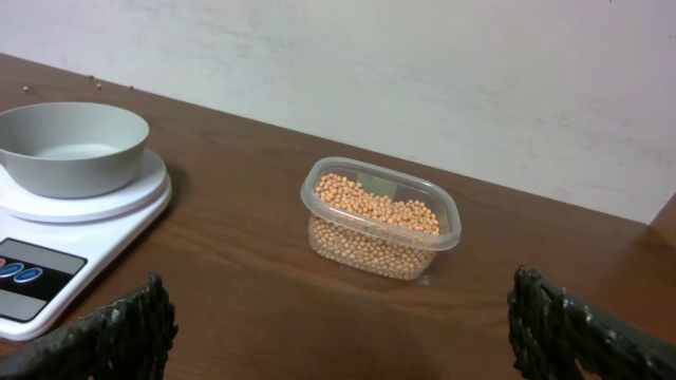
From the fingertips, the distance to the scale at 64,235 comes to 28.3 cm.
Laterally, the scoop at 71,143 lies away from the gripper tips by 26.8 cm to the left.
Depth-wise, along the approach, the scoop at 71,143 lies in front of the fingers by 25.7 cm.
